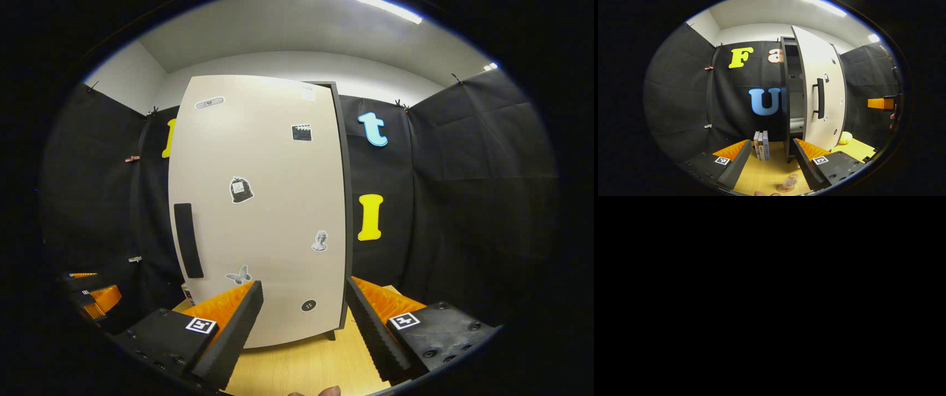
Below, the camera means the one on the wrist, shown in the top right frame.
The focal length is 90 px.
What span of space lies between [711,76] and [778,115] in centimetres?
90.1

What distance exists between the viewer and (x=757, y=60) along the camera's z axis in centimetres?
87.5

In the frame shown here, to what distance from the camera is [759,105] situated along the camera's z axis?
86.5 cm

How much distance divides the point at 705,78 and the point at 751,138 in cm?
93.4

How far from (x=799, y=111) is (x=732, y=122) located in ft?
2.32

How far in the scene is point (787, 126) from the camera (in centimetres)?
40.9

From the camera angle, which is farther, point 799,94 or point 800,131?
point 799,94

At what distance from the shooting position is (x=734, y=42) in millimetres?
849

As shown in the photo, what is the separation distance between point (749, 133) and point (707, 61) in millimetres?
1064

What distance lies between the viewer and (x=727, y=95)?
845mm

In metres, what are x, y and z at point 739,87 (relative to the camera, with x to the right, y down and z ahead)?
(-0.336, -0.140, 0.856)

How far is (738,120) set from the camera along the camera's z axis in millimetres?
857

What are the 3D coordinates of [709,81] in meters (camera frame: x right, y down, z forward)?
(-0.701, -0.222, 0.787)

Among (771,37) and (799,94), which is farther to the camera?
(771,37)

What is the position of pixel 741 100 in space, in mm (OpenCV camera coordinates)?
(-306, 14, 858)

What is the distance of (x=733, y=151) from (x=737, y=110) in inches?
32.41

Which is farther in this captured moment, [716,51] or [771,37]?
[771,37]

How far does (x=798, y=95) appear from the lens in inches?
28.05

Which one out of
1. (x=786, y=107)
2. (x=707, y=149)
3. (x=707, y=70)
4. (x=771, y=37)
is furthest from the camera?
(x=771, y=37)

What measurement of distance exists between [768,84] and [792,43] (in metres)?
0.52

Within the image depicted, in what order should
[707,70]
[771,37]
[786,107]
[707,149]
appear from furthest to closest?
[771,37]
[707,70]
[707,149]
[786,107]

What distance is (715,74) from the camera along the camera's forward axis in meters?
0.81

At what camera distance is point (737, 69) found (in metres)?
0.85
